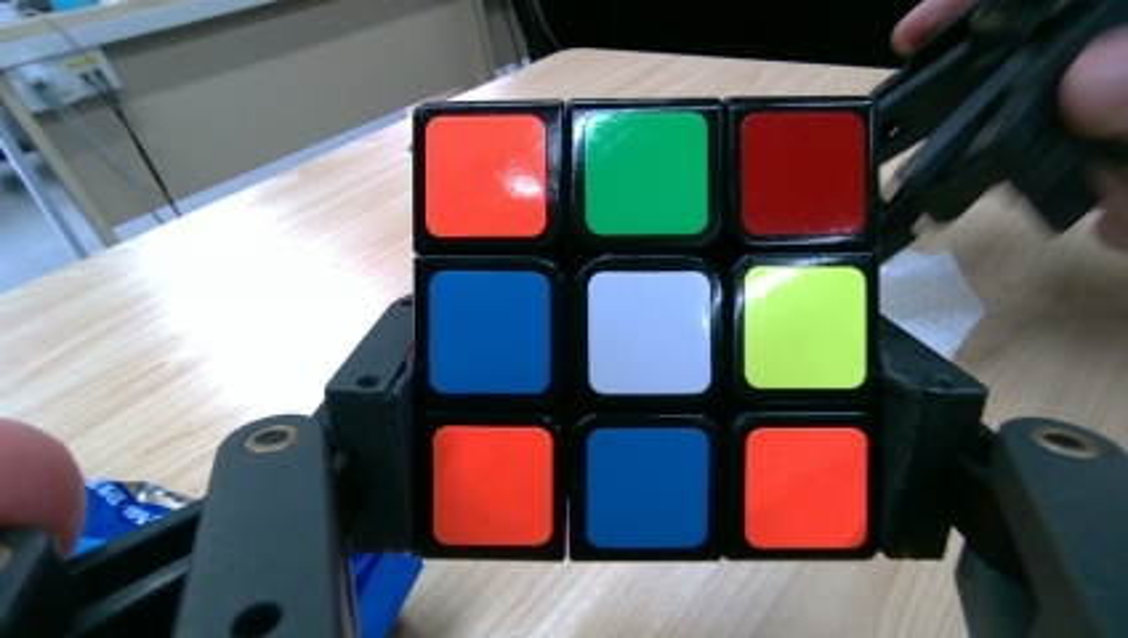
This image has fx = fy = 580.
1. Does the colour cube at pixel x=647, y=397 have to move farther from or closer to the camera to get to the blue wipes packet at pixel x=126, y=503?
farther
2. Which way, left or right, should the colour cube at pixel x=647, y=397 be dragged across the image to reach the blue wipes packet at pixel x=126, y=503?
left
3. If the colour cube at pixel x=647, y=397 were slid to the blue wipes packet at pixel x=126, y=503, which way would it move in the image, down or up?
down
